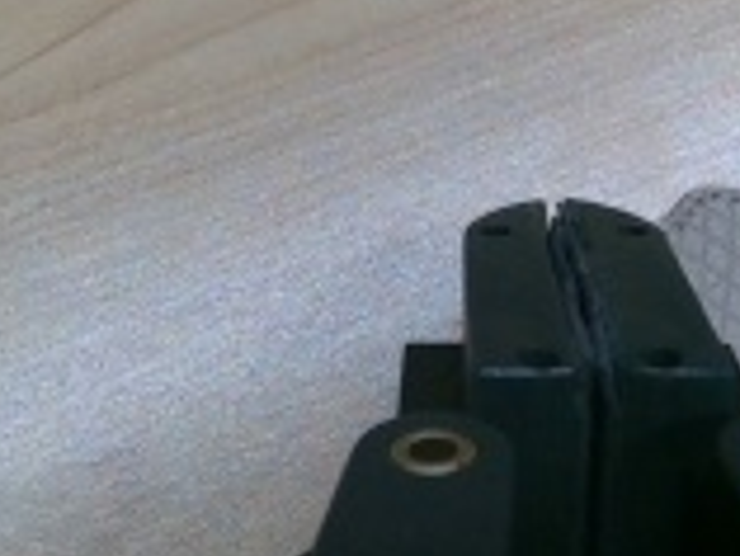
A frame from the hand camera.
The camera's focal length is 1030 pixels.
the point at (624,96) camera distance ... 124 mm
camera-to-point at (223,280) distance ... 117 mm
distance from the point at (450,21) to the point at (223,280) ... 44 mm
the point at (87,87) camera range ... 126 mm
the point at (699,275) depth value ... 98 mm
